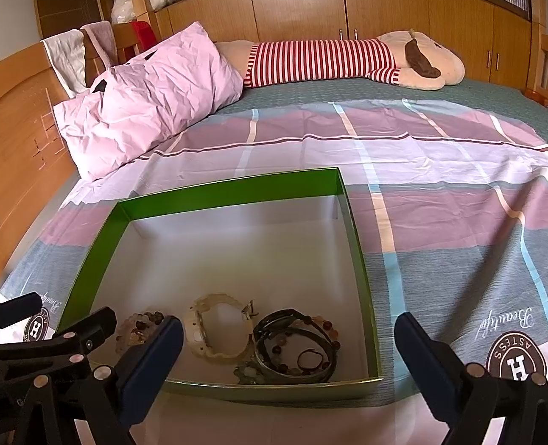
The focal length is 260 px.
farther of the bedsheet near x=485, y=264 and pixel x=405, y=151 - Pixel x=405, y=151
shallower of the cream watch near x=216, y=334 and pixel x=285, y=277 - The cream watch near x=216, y=334
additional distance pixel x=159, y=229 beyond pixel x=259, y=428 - 16.9cm
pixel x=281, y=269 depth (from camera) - 26.7cm
